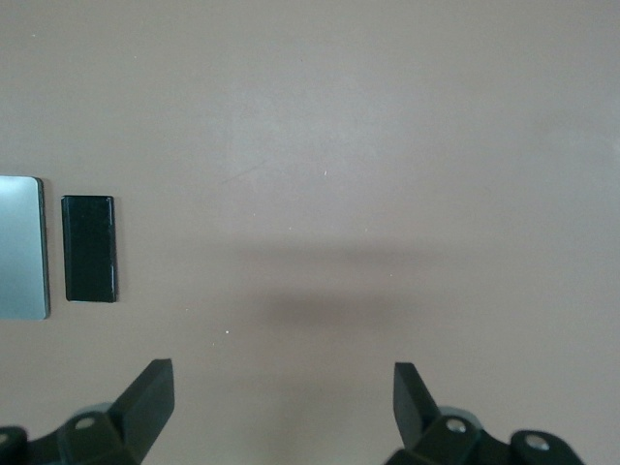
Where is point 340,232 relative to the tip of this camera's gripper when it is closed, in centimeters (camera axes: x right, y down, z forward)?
(5.1, -6.3, 38.1)

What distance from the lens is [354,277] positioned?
1.813ft

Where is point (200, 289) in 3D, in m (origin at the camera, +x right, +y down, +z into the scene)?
(-0.167, 0.082, 0.557)

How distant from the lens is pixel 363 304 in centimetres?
55.7

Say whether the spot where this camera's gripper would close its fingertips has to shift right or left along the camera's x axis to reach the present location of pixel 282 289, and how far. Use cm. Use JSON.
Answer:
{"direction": "left", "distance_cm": 3.4}

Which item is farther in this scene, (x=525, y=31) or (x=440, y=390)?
(x=440, y=390)

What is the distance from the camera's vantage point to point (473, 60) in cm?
51.4

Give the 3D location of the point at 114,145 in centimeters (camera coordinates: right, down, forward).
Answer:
(-28.2, -12.6, 53.2)

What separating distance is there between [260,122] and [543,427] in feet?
2.083

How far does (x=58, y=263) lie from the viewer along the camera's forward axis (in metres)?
0.554

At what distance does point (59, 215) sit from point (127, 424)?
1.772 ft

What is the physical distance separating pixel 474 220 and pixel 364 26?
0.312 m

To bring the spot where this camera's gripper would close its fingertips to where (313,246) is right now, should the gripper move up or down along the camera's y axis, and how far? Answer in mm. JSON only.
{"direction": "up", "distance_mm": 41}

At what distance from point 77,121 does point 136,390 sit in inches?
20.98

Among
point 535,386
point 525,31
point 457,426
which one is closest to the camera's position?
point 457,426

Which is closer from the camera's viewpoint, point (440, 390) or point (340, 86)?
point (340, 86)

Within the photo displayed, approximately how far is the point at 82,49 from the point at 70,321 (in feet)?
1.294

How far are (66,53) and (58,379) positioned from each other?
0.483m

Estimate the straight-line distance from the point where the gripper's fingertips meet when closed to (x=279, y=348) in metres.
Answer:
0.420

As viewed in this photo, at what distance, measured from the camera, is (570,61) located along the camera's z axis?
0.513 metres

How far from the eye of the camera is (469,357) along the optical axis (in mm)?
566

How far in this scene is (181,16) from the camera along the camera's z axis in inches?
20.03

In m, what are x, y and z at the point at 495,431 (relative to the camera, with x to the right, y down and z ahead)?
(0.286, 0.309, 0.581)

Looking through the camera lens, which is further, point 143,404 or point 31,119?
point 31,119

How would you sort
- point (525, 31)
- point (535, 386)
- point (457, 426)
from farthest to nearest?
point (535, 386) → point (525, 31) → point (457, 426)

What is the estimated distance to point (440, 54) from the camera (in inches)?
20.20

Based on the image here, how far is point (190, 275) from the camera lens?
55.4 cm
